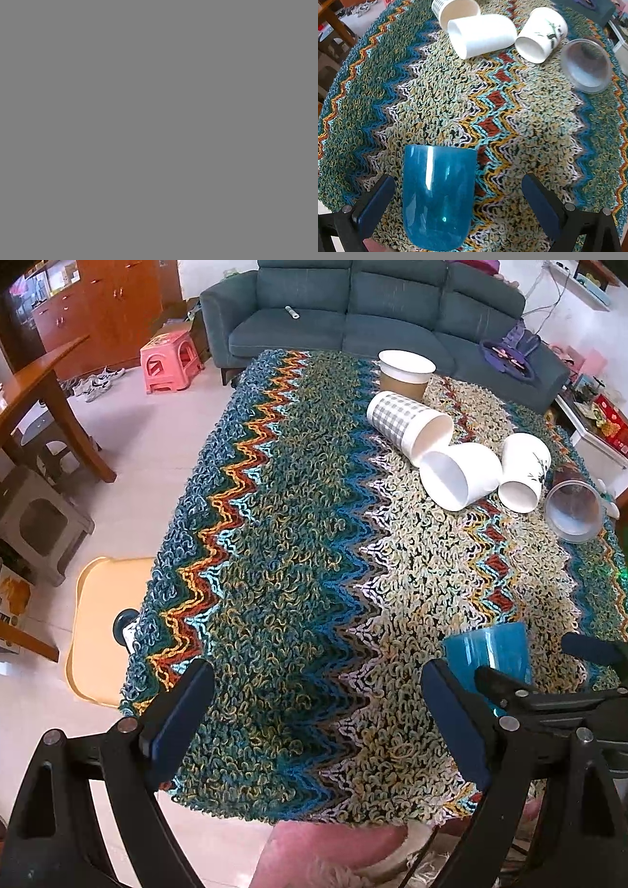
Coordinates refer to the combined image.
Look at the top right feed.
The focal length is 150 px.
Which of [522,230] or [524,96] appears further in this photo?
[524,96]

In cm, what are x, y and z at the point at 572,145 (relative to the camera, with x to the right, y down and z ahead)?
(14.0, 2.6, 18.0)

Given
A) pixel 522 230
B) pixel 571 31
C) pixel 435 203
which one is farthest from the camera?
pixel 571 31

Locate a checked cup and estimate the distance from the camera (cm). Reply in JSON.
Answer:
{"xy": [453, 9], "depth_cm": 18.2}

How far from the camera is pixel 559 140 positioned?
18.1cm

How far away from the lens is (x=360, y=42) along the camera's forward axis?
0.237 m

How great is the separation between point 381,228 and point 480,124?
19.6cm

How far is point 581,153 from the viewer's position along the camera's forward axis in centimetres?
17.6

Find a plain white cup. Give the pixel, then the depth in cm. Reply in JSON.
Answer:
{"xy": [481, 34], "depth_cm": 17.4}

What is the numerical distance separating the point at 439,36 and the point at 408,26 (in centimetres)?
8.4

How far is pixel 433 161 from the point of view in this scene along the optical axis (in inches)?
4.55

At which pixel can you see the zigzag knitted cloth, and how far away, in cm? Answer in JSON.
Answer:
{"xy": [518, 114], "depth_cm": 19.2}

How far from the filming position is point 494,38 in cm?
18.4

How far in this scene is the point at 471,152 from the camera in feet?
0.437

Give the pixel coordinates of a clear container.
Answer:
(586,65)

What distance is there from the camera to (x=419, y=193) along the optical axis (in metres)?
0.112

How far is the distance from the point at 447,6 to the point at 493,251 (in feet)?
1.111

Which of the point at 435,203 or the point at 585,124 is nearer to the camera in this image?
the point at 435,203

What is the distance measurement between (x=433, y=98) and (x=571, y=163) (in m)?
0.208

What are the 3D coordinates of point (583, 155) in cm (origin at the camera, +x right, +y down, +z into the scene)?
(16.1, 4.0, 17.5)

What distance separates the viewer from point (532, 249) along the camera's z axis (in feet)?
0.453
